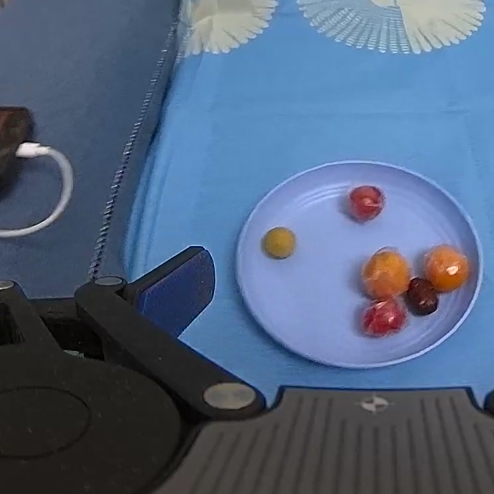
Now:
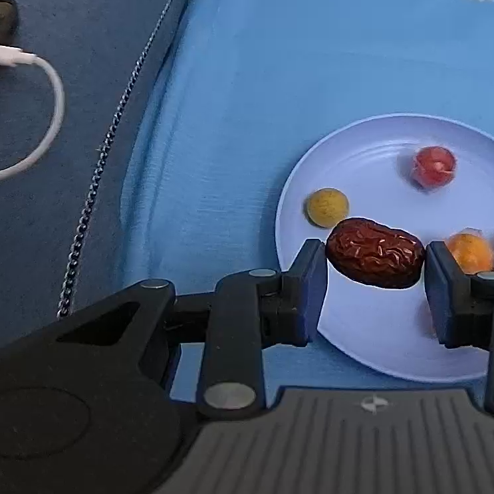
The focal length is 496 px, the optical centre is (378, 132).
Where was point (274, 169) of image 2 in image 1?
[241, 216]
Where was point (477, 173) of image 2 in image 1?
[405, 204]
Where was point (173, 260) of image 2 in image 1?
hidden
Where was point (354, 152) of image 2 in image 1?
[301, 197]
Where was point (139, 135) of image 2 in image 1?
[135, 200]
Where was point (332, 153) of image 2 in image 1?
[282, 199]
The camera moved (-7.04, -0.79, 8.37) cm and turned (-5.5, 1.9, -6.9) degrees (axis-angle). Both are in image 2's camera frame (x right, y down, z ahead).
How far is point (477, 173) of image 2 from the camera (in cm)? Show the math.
Same point in image 1: (405, 204)
Lens distortion: small
Without the rotation = (405, 204) rotated by (5.5, -1.9, 6.9) degrees = (382, 158)
Parallax in x = 382 - 477 = -95 px
Pixels from centre = 382 - 378 = 4 px
Depth = (focal length * move right - pixels from centre * move ahead) / parallax = (496 * (-7.04) - 4 * 8.37) / (-95) = (-3491.84 - 33.48) / (-95) = -3525.32 / (-95) = 37.1 cm
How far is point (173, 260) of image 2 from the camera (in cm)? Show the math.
Same point in image 1: hidden, so can't triangulate
Estimated depth ≈ 29.0 cm
